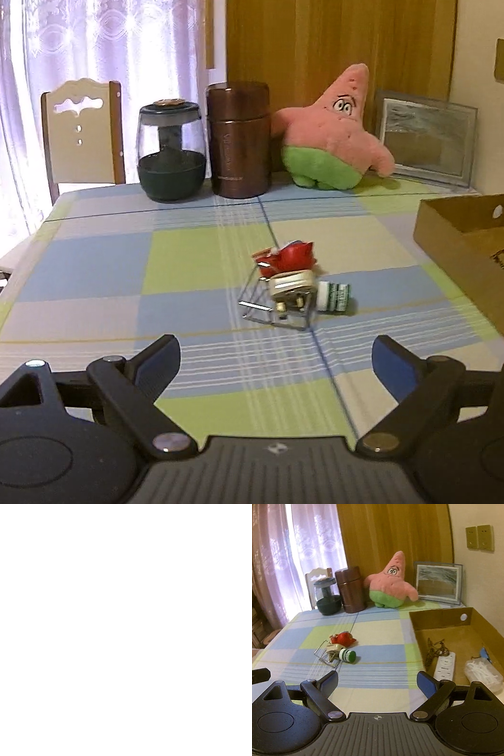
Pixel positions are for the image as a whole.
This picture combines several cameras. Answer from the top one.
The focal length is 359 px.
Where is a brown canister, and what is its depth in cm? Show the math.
Pixel: (240, 139)
Endpoints: (208, 141), (270, 139)
Size in pixels = √((270 - 208)² + (141 - 139)²) = 62 px
Real size ≈ 10.5 cm
Distance from the camera = focal length × real size / size in pixels = 359 × 10.5 / 62 = 60.8 cm
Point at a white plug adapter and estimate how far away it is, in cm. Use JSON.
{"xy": [289, 285], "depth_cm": 36.0}
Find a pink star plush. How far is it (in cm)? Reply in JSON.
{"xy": [333, 133], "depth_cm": 56.9}
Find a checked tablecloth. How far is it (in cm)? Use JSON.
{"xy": [192, 261], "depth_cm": 45.0}
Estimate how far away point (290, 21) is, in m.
0.558
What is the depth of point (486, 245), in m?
0.484
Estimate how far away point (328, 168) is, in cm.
59.4
